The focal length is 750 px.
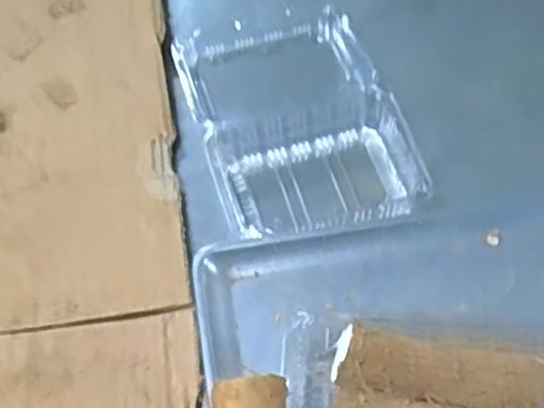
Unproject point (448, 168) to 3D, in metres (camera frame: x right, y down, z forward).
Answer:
(0.156, -0.031, 0.654)

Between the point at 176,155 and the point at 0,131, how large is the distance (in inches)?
6.16

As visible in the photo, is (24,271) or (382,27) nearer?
(24,271)

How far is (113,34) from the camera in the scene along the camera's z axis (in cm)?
75.5

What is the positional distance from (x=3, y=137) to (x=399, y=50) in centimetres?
37.6

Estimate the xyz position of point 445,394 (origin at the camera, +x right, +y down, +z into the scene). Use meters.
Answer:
(0.099, 0.108, 0.410)

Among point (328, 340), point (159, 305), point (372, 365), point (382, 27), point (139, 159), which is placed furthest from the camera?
point (382, 27)

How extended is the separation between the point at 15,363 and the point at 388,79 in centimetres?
41.7

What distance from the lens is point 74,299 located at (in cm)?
60.4

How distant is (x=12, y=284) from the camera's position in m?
0.607

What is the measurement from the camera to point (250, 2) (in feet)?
2.569

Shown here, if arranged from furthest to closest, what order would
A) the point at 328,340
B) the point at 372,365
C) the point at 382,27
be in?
the point at 382,27 > the point at 328,340 > the point at 372,365

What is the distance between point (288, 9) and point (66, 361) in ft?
1.356

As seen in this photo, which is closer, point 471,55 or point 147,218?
point 147,218

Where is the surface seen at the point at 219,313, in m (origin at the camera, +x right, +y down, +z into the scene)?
(-0.034, 0.072, 0.484)

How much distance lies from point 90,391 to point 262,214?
204mm

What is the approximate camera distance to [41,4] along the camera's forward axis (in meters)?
0.771

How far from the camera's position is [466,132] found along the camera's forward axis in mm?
687

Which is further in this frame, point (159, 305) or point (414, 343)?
point (159, 305)

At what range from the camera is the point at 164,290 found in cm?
60.8

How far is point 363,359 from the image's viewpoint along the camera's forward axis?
16.18 inches

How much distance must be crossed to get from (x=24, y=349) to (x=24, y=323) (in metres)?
0.022

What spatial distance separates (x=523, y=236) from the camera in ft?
1.674
